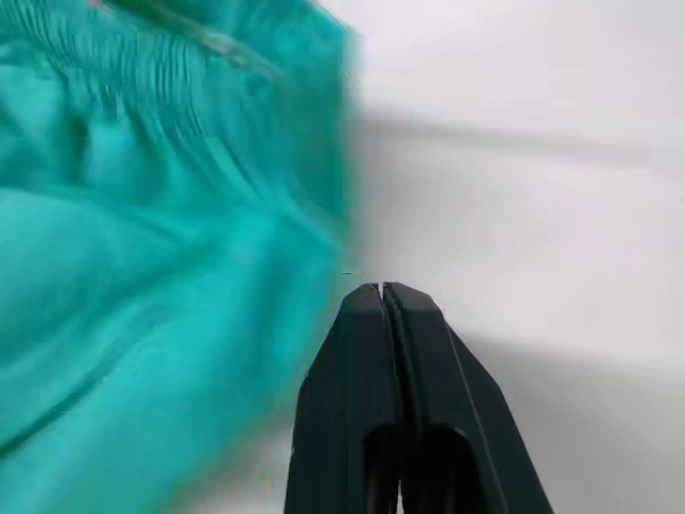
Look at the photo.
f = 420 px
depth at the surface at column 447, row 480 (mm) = 60
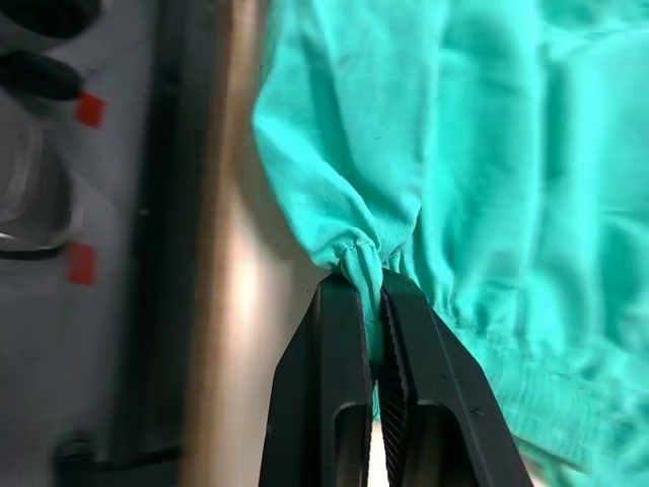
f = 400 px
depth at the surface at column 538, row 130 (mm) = 114
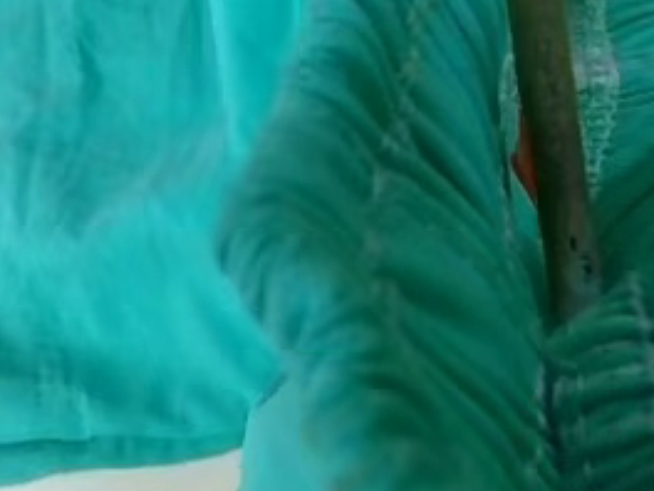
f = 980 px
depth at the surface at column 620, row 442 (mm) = 75
